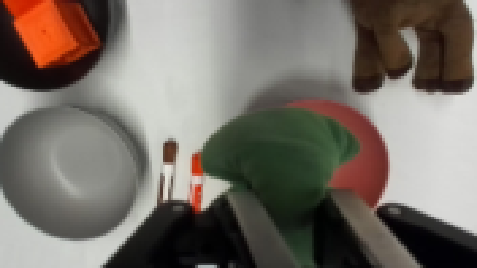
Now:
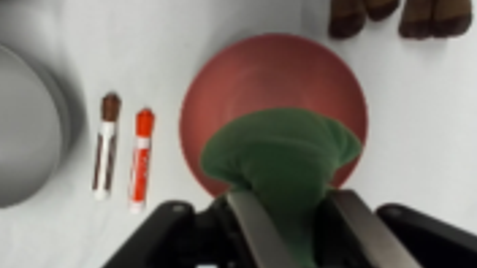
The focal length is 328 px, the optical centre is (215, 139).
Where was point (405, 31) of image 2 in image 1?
[418, 83]
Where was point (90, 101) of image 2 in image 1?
[153, 147]
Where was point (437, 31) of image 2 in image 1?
[446, 88]
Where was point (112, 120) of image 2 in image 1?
[171, 162]
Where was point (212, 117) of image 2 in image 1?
hidden
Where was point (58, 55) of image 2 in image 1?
[127, 111]
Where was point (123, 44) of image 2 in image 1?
[180, 101]
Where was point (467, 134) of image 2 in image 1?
[475, 166]
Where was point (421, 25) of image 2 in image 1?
[431, 81]
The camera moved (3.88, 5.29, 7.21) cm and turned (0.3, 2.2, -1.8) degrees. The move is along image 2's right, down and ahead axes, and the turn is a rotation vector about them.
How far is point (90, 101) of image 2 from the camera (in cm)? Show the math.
In image 1: (153, 147)
Lens distortion: small
With the camera's turn undone = (153, 147) rotated by (-0.3, -2.2, 1.8) degrees = (140, 147)
Parallax in x = 140 - 90 = 50 px
Pixels from centre = 140 - 215 = -75 px
Depth = (focal length × move right - pixels from centre × move ahead) / parallax = (328 × 3.88 - (-75) × 7.21) / 50 = (1272.64 - (-540.75)) / 50 = 1813.39 / 50 = 36.3 cm
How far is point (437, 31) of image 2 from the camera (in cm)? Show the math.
In image 1: (446, 88)
Lens distortion: small
With the camera's turn undone = (446, 88) rotated by (-0.3, -2.2, 1.8) degrees = (429, 98)
Parallax in y = 98 - 31 = 67 px
Pixels from centre = 98 - 139 = -41 px
Depth = (focal length × move down - pixels from centre × move ahead) / parallax = (328 × 5.29 - (-41) × 7.21) / 67 = (1735.12 - (-295.61)) / 67 = 2030.73 / 67 = 30.3 cm
